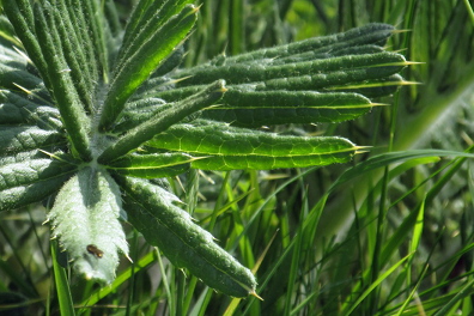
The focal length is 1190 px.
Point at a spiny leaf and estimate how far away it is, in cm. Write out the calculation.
Position in the image: (250, 147)
Edges: (147, 143), (353, 155)
Span in pixels = √((353 − 147)² + (155 − 143)²) = 206 px
True span ≈ 8.7 cm
Depth = focal length × true span / span in pixels = 1190 × 8.7 / 206 = 50.3 cm
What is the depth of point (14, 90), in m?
0.545
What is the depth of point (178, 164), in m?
0.484
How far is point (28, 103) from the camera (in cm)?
53.3
